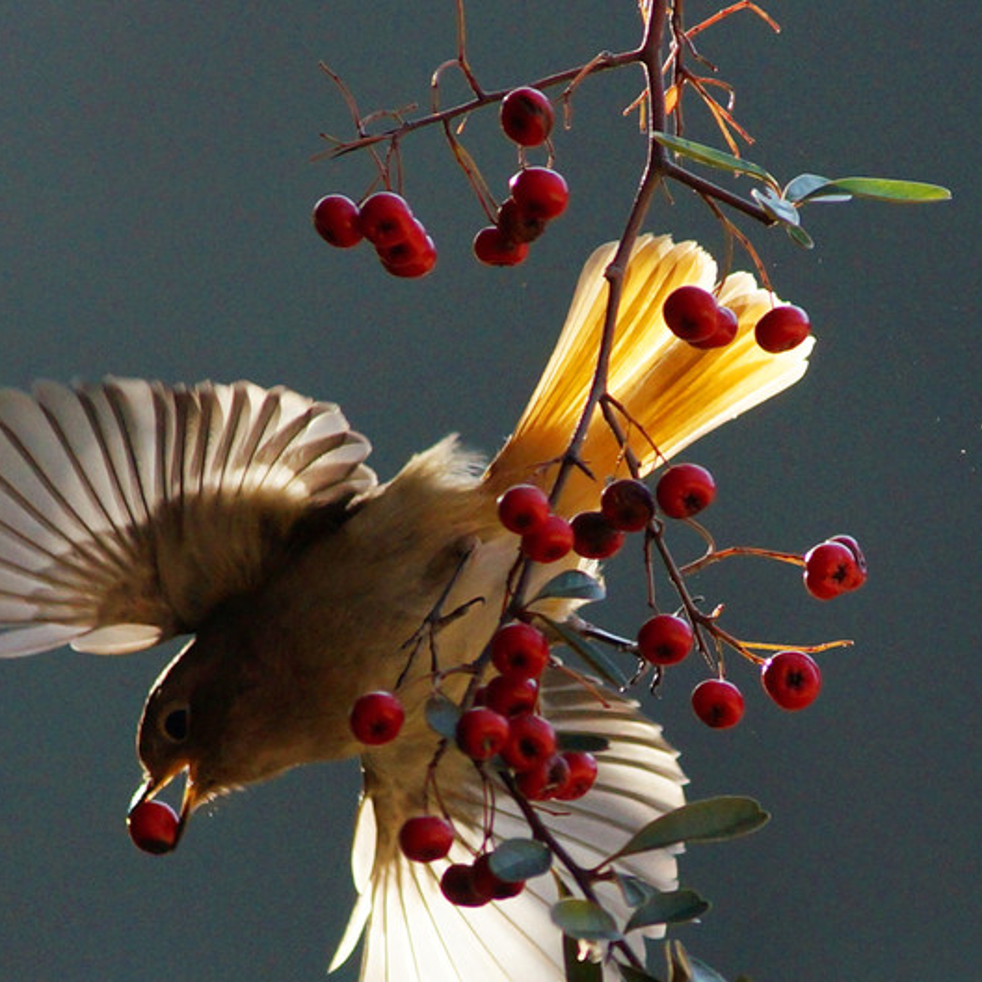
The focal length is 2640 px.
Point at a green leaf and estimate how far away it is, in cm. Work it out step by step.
Location: (698, 824)
Endpoints: (612, 856), (763, 809)
Size in pixels = sqrt((763 - 612)**2 + (856 - 809)**2) = 158 px
Actual size ~ 1.9 cm
Distance = focal length * actual size / size in pixels = 2640 * 1.9 / 158 = 31.7 cm
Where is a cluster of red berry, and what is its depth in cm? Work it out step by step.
Location: (488, 741)
Endpoints: (447, 897), (529, 625)
Size in pixels = sqrt((529 - 447)**2 + (897 - 625)**2) = 284 px
Actual size ~ 3.5 cm
Distance = focal length * actual size / size in pixels = 2640 * 3.5 / 284 = 32.5 cm
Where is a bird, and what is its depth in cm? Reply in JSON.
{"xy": [324, 622], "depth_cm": 42.7}
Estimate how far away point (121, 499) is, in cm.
42.9
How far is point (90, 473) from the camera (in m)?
0.424
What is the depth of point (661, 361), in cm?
40.9
